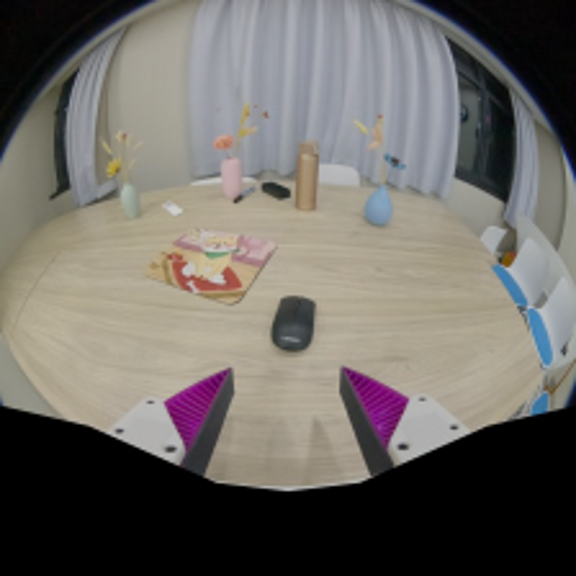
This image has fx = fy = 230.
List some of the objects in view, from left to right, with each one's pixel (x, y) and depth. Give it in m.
- light green vase: [129, 196], 0.568 m
- small white object: [147, 425], 0.070 m
- colorful mouse pad: [219, 266], 0.449 m
- dried flower: [222, 142], 0.557 m
- pink vase: [230, 168], 0.640 m
- black computer mouse: [291, 330], 0.307 m
- brown cylindrical bottle: [307, 171], 0.574 m
- white chair: [327, 173], 1.177 m
- blue vase: [379, 207], 0.566 m
- small white object: [425, 425], 0.069 m

